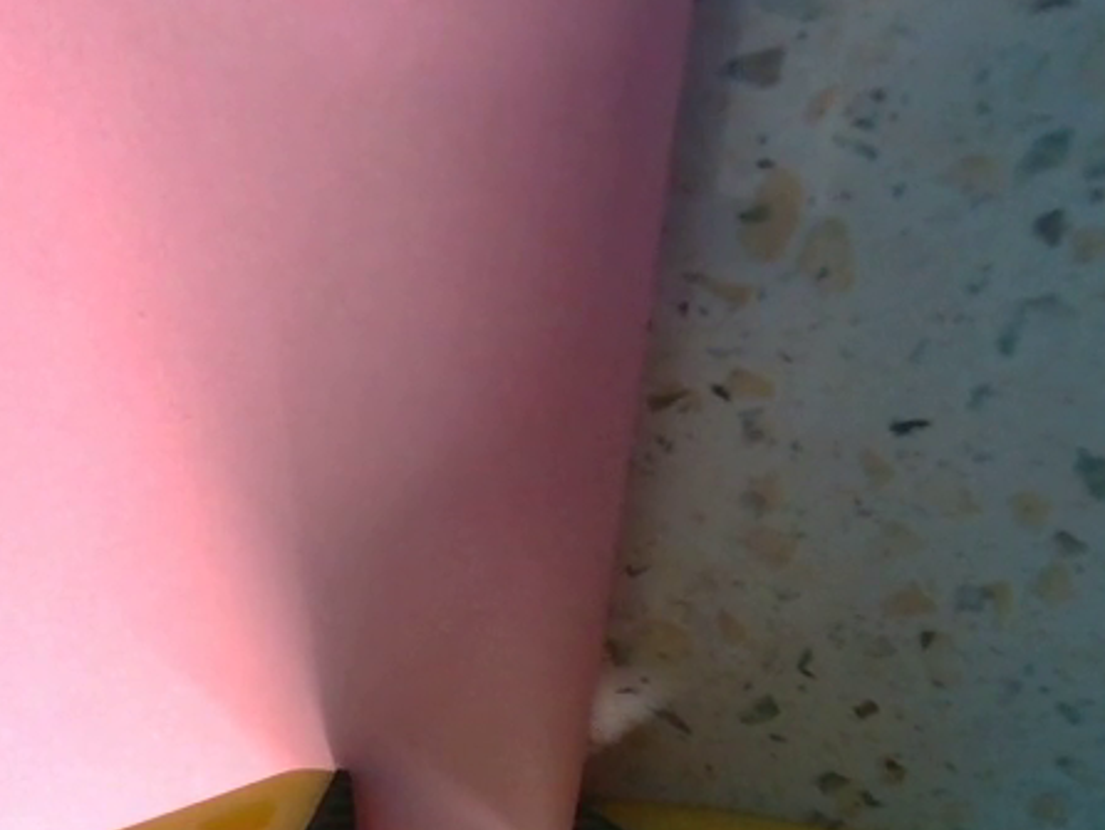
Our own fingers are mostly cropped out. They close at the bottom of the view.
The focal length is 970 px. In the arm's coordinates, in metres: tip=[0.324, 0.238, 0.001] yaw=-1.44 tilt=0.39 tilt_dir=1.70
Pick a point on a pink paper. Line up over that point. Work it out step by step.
Pink paper: pixel (224, 184)
Going straight down, the gripper lands at: (481, 816)
Gap right in the image ≈ -0.021 m
Gap up in the image ≈ 0.058 m
Image right, in the arm's axes = (cos(yaw), sin(yaw)) = (cos(-1.44), sin(-1.44)) = (0.130, -0.991)
Image up, in the arm's axes = (-sin(yaw), cos(yaw)) = (0.991, 0.130)
Move = gap right · image right + gap up · image up = -0.021 · (0.130, -0.991) + 0.058 · (0.991, 0.130) = (0.055, 0.028) m
Target = tip + move = (0.324, 0.238) + (0.055, 0.028) = (0.379, 0.266) m
Length of the move = √(0.055² + 0.028²) = 0.062 m
Already lined up (within 0.02 m)? 0.062 ≥ 0.02, so no
